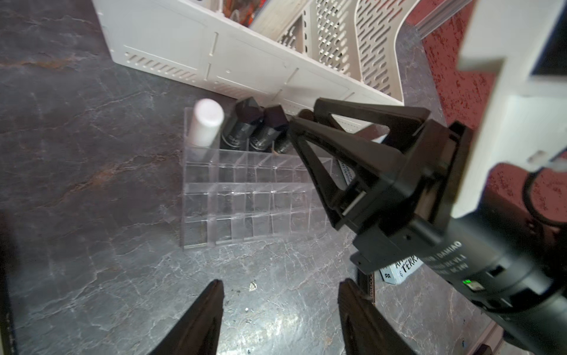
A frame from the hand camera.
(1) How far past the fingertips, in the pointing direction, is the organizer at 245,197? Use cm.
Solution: about 12.6 cm
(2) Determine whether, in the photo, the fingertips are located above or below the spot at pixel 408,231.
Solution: below
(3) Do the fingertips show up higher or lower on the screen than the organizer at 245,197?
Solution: lower
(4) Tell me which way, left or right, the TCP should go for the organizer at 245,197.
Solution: left
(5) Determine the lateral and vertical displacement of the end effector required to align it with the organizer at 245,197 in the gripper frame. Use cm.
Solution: left 4.0 cm, then down 3.2 cm
